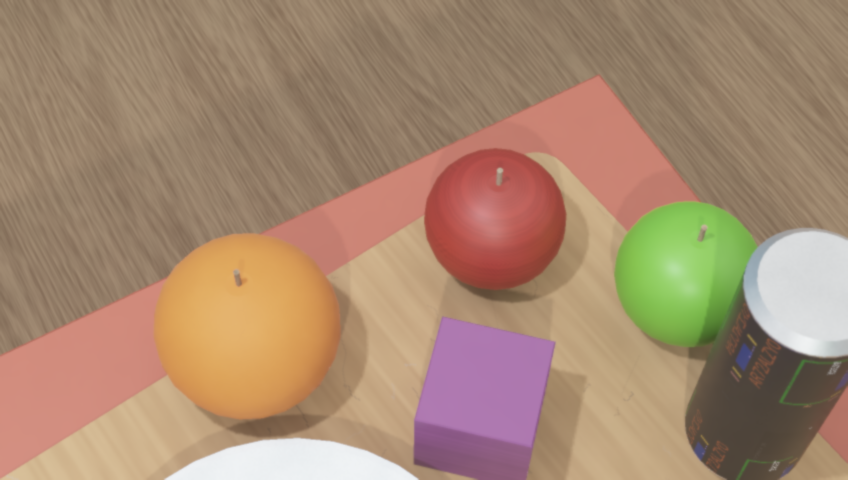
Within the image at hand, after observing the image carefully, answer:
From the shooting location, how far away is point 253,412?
0.578m

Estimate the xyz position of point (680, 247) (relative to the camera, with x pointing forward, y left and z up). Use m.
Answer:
(0.592, -0.110, -0.003)

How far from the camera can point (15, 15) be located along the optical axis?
1604 millimetres

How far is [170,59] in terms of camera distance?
1.573 meters

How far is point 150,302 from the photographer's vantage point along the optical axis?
2.120ft

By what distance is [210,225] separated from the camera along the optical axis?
1460 mm

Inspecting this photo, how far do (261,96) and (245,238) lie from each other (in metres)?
0.982

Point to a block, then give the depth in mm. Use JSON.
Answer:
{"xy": [481, 401], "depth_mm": 565}

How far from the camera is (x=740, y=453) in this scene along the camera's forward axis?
0.570 metres

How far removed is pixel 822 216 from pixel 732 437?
37.91 inches

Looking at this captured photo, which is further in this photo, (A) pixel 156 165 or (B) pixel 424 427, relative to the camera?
(A) pixel 156 165

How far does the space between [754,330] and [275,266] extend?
0.642 feet

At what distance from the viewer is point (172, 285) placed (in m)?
0.576

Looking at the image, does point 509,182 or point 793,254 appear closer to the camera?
point 793,254

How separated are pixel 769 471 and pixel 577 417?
0.086 m

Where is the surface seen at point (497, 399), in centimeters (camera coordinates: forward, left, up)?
(56.6, -3.0, -6.5)

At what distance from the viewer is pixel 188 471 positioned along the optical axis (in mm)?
576

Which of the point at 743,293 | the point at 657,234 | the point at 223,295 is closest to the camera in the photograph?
the point at 743,293
